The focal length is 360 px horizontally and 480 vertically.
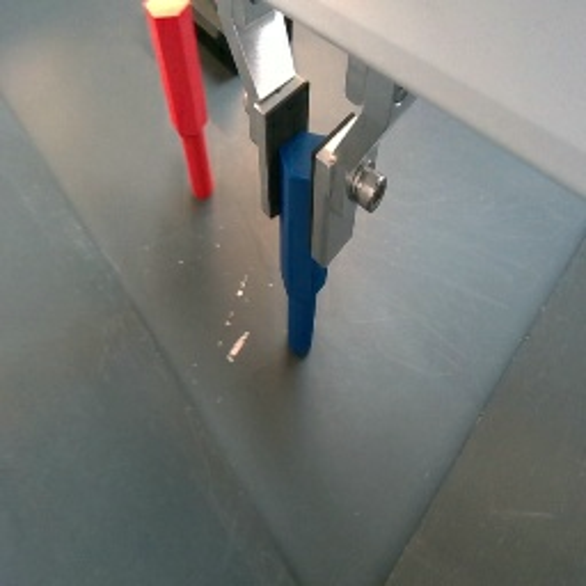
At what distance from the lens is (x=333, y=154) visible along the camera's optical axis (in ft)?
0.38

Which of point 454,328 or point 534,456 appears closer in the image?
point 534,456

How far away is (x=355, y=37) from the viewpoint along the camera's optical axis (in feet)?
0.25

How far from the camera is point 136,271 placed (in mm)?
234

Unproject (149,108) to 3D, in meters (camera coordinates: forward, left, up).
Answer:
(0.300, 0.116, 0.117)

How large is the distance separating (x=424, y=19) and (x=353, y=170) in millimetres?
50

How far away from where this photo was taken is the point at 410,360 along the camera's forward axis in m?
0.21

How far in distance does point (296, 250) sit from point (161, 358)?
0.338 feet

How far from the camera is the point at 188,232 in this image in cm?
24.8

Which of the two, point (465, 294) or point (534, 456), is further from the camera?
point (465, 294)

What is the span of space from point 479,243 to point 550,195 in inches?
2.89

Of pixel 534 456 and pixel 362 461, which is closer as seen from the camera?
pixel 534 456

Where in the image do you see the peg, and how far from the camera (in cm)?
(298, 287), 17.7 cm

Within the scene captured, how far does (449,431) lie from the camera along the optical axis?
19.5cm

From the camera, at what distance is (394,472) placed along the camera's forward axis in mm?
186

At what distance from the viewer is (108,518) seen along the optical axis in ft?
0.42

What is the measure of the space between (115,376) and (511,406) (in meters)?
0.20

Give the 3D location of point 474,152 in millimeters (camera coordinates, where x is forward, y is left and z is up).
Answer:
(284, -151, 84)
